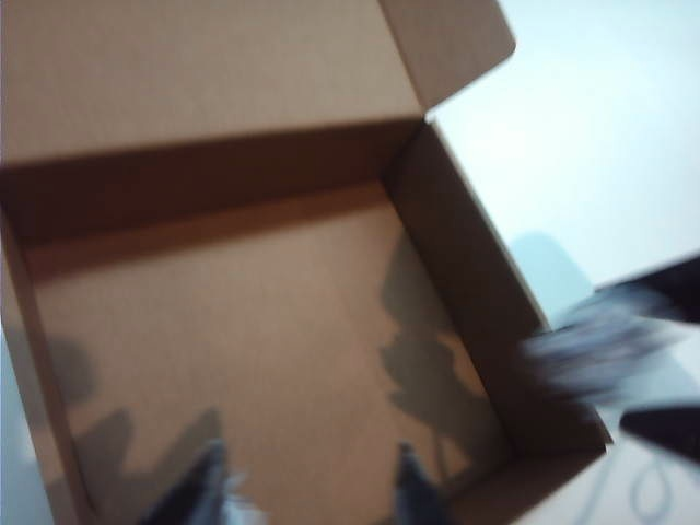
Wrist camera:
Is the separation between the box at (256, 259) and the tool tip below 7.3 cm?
no

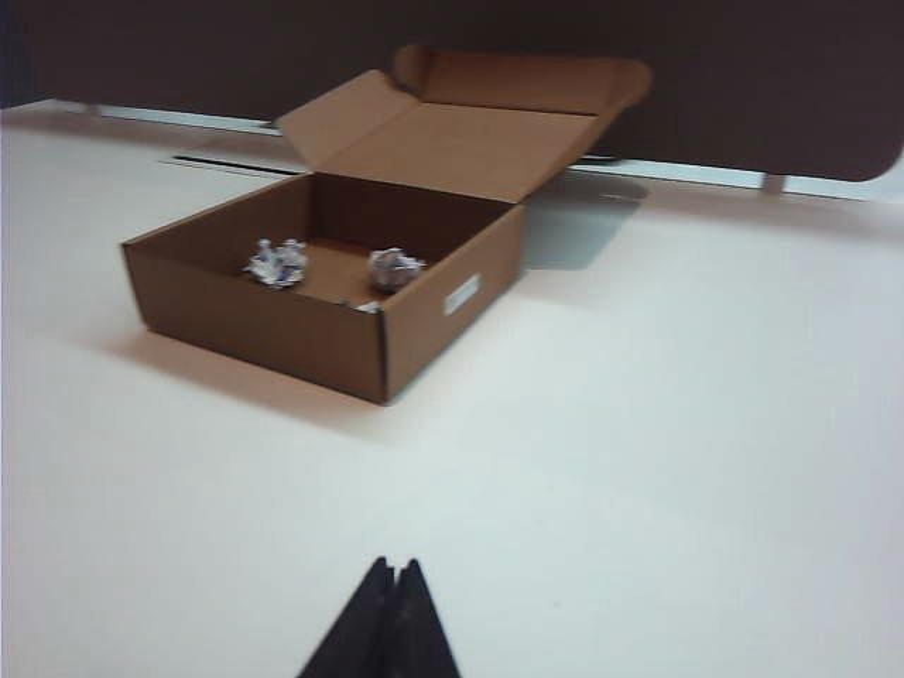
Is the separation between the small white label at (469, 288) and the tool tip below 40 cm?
yes

